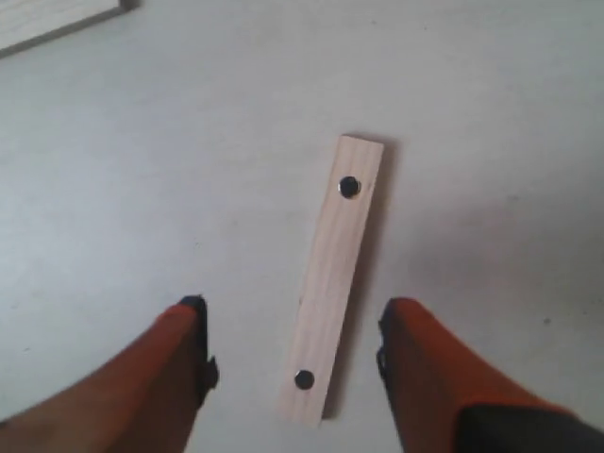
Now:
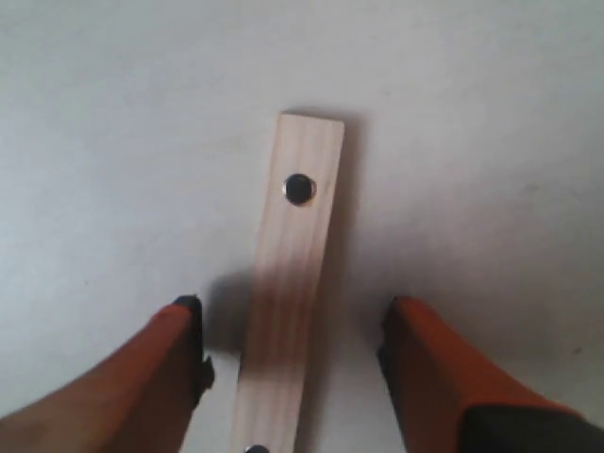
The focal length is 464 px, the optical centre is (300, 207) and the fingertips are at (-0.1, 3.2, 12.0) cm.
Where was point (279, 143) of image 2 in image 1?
[338, 155]
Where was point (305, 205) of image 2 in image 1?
[352, 198]
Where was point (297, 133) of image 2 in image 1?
[351, 149]
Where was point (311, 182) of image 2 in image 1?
[358, 183]
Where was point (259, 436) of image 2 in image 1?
[307, 362]
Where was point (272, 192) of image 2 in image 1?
[330, 187]
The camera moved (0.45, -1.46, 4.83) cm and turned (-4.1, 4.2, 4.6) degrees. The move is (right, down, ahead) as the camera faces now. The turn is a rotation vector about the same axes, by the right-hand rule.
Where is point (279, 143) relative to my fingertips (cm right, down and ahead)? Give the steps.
In image 1: (338, 155)
Lens distortion: small
Corrected for the turn = (338, 155) rotated by (4.1, -4.2, -4.6) degrees = (298, 120)
Disparity in y = 120 - 143 = -23 px
Pixels from centre = 120 - 207 = -87 px
Depth = (focal length × move down - pixels from centre × move ahead) / disparity = (464 × (-1.46) - (-87) × 4.83) / (-23) = (-677.44 - (-420.21)) / (-23) = -257.23 / (-23) = 11.2 cm
Right of the camera = (x - centre x) × depth / focal length = (279 - 300) × 11.2 / 464 = -0.5 cm
Down from the camera = (y - centre y) × depth / focal length = (143 - 207) × 11.2 / 464 = -1.5 cm
Offset = (right, down, depth) - fingertips = (-0.5, -1.5, 11.2) - (-0.1, 3.2, 12.0) = (-0.4, -4.7, -0.8) cm
If I closed now, would that point be between the fingertips? no
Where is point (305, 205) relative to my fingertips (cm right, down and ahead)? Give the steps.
In image 1: (352, 198)
Lens distortion: small
Corrected for the turn = (352, 198) rotated by (4.1, -4.2, -4.6) degrees = (316, 162)
Disparity in y = 162 - 205 = -43 px
Pixels from centre = 162 - 207 = -45 px
Depth = (focal length × move down - pixels from centre × move ahead) / disparity = (464 × (-1.46) - (-45) × 4.83) / (-43) = (-677.44 - (-217.35)) / (-43) = -460.09 / (-43) = 10.7 cm
Right of the camera = (x - centre x) × depth / focal length = (305 - 300) × 10.7 / 464 = 0.1 cm
Down from the camera = (y - centre y) × depth / focal length = (205 - 207) × 10.7 / 464 = 0.0 cm
Offset = (right, down, depth) - fingertips = (0.1, 0.0, 10.7) - (-0.1, 3.2, 12.0) = (0.2, -3.2, -1.3) cm
If I closed now, would that point be between the fingertips? no
